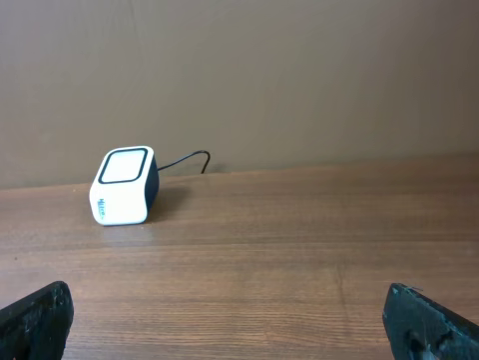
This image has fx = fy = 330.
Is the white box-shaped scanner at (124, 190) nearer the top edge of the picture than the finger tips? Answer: yes
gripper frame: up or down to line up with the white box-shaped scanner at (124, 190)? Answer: down
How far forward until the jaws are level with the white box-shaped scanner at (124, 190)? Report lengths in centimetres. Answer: 36.4 cm
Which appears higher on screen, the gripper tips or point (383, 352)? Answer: the gripper tips
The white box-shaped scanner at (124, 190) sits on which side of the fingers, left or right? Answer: left
